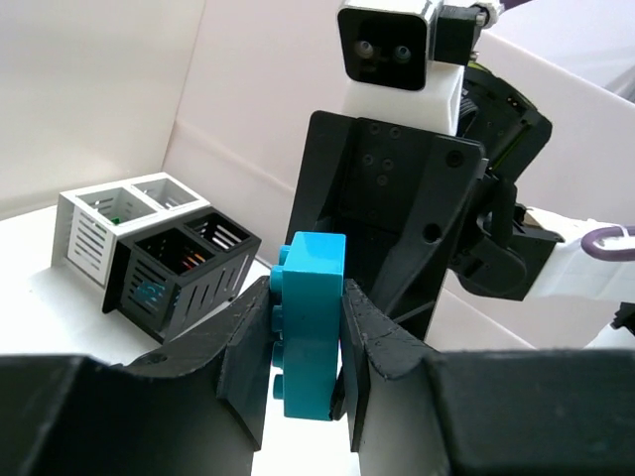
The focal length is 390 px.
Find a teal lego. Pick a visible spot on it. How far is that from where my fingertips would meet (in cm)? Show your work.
Where the fingertips would meet: pixel (305, 285), depth ≈ 14.9 cm
Teal lego: pixel (308, 278), depth ≈ 12.1 cm
Forward = object depth - fingertip depth = 12.1 - 14.9 = -2.8 cm
Right of the fingertips ≈ 0.2 cm
Down from the fingertips ≈ -0.5 cm
Distance = √(forward² + right² + down²) = √((-2.8)² + 0.2² + (-0.5)²) = 2.9 cm
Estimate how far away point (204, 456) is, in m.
0.066
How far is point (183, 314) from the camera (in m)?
0.515
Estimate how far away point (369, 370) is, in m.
0.063
